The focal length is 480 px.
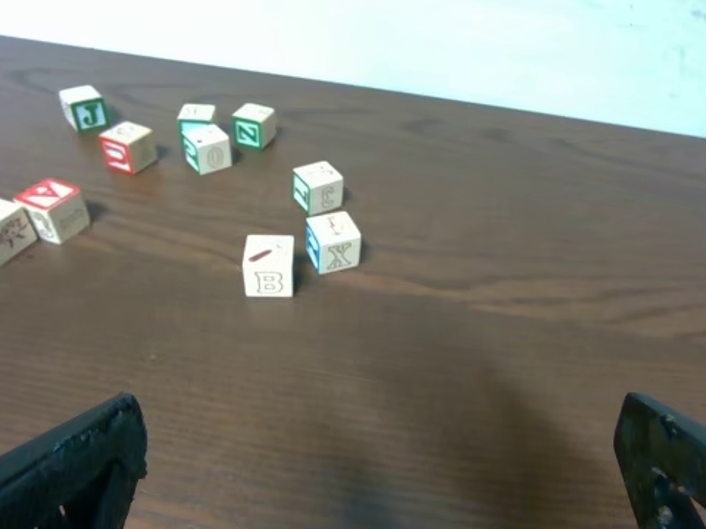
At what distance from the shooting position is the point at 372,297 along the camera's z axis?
323 mm

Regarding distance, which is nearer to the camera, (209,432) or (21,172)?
(209,432)

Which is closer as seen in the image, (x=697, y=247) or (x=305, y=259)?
(x=305, y=259)

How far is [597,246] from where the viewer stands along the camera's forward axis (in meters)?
0.38

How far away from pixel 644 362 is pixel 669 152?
1.108 ft

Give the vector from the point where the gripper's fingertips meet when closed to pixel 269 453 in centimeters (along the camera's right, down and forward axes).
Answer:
(-4.5, 6.0, 14.4)

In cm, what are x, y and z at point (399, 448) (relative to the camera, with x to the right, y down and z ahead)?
(2.4, 9.5, 24.5)

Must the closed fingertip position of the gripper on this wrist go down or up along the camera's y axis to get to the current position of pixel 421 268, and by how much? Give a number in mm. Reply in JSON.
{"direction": "up", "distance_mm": 32}

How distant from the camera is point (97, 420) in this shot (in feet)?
0.27

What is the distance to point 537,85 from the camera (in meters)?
0.55

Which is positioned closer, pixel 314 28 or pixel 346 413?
pixel 346 413

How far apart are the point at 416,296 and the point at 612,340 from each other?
13.3cm

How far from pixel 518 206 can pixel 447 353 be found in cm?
18.5

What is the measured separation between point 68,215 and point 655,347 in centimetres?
40.7

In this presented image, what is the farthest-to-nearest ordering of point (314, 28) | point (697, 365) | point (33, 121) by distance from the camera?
point (314, 28) > point (33, 121) > point (697, 365)

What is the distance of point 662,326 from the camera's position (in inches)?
12.63

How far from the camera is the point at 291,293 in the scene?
0.32 m

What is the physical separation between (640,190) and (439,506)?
38.2 cm

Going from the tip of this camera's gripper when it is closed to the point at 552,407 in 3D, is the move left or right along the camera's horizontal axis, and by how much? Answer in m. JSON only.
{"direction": "right", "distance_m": 0.111}

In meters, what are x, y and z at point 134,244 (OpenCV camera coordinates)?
(-0.155, -0.014, 0.344)

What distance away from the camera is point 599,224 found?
40.6 centimetres

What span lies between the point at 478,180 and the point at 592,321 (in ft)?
0.58

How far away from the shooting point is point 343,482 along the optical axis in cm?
23.1

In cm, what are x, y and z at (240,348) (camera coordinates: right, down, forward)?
(-6.6, 5.0, 28.5)

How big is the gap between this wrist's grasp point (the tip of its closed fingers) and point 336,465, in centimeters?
15.7

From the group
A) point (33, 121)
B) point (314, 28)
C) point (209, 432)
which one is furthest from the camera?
point (314, 28)

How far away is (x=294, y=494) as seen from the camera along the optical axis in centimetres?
22.6
